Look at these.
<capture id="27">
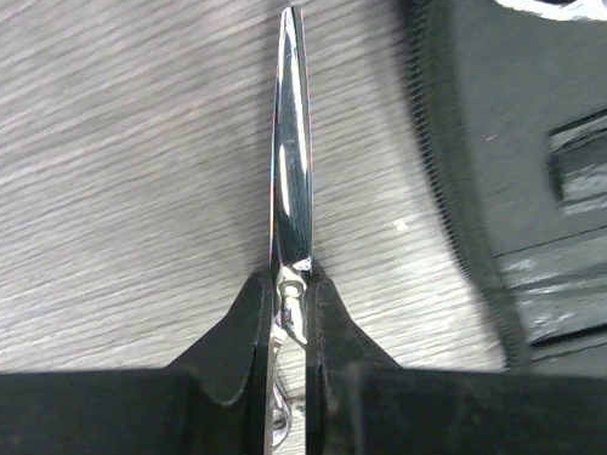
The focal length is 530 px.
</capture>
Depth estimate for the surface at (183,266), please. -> 5.8 inches
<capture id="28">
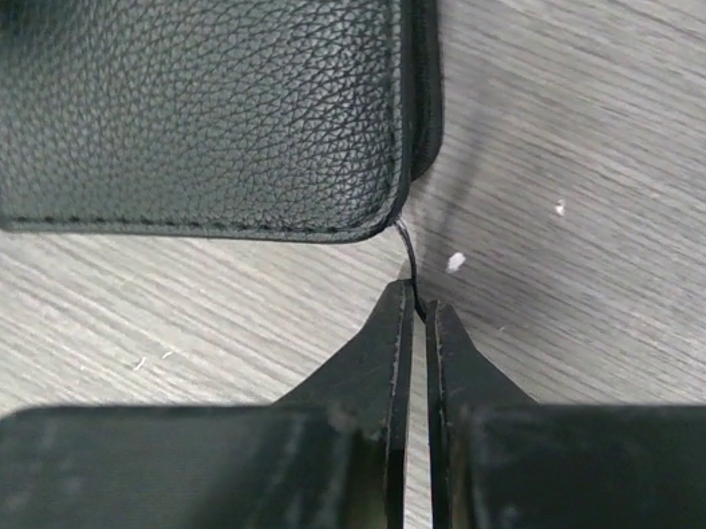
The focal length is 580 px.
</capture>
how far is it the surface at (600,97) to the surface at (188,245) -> 4.6 inches
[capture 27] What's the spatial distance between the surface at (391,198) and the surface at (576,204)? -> 1.7 inches
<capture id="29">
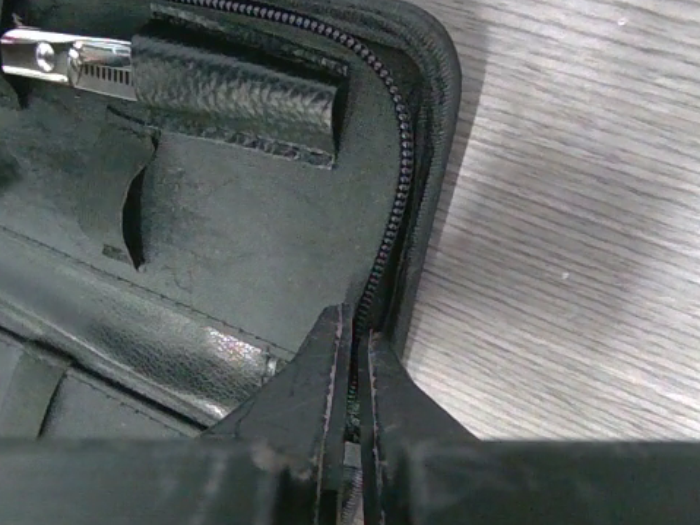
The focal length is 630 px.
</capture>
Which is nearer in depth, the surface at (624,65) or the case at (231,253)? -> the surface at (624,65)
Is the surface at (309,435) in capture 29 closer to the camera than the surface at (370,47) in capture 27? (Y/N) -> Y
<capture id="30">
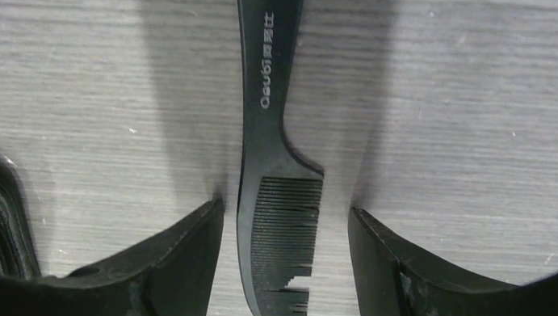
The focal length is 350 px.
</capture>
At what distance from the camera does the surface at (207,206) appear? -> 5.5 inches
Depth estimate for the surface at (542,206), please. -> 5.6 inches
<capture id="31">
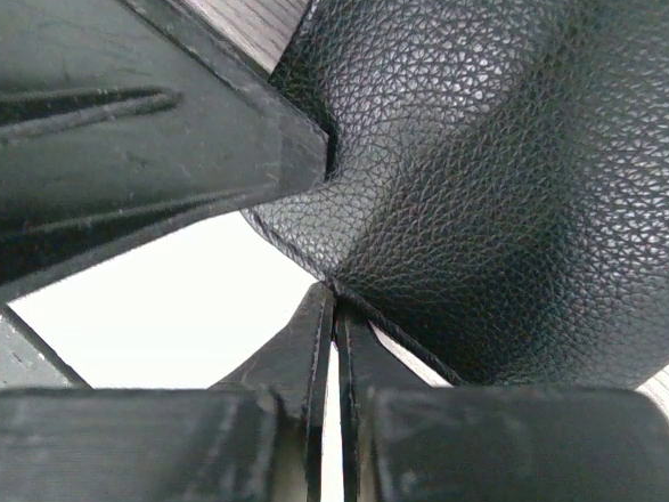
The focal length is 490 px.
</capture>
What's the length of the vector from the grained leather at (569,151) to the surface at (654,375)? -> 2.5 inches
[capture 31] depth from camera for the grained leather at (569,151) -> 4.3 inches
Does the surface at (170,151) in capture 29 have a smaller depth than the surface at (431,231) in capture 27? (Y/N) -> N
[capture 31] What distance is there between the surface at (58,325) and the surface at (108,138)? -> 6.4 inches
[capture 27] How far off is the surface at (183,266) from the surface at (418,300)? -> 2.7 inches
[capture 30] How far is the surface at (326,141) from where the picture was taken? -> 5.1 inches
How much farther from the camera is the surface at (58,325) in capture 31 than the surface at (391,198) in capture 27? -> 3.1 inches
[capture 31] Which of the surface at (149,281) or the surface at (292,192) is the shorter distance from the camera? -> the surface at (292,192)
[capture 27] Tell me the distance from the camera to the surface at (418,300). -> 6.1 inches
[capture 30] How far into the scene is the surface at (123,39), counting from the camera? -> 4.4 inches
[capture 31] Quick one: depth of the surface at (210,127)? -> 3.5 inches
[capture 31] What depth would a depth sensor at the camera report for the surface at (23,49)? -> 2.7 inches
